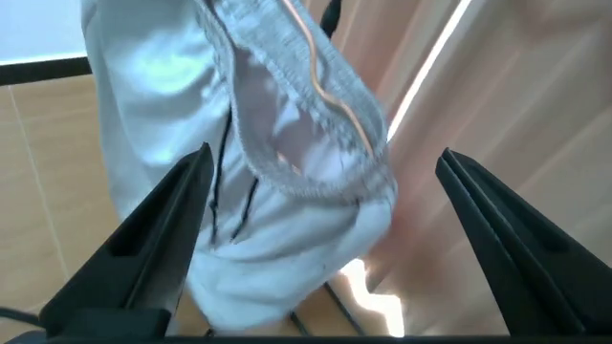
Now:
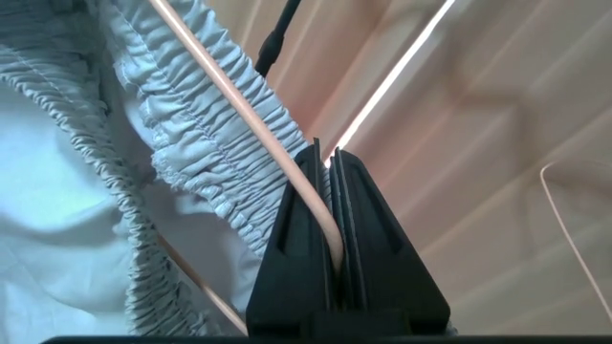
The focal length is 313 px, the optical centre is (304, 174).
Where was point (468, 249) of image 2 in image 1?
[568, 197]
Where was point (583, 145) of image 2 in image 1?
out of view
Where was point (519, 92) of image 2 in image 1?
out of view
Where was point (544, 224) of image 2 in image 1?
out of view
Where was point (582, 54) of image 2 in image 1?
out of view
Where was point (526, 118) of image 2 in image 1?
out of view
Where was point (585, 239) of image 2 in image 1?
out of view
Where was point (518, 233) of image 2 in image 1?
out of view
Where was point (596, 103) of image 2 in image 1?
out of view
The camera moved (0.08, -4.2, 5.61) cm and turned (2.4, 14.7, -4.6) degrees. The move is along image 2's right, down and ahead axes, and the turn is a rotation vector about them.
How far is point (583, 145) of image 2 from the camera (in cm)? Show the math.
Same point in image 1: out of view, so can't triangulate
Depth ~ 39.5 cm
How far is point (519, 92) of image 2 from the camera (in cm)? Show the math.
Same point in image 1: out of view, so can't triangulate
Depth ~ 41.2 cm
